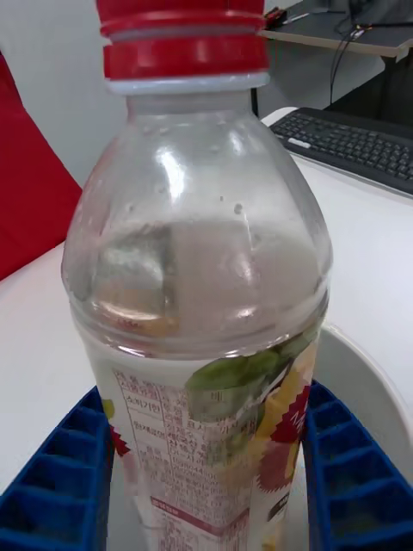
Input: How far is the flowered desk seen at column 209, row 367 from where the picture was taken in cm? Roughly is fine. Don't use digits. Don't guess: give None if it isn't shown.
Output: None
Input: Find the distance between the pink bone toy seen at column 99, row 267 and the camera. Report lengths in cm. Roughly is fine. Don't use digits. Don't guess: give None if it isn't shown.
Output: None
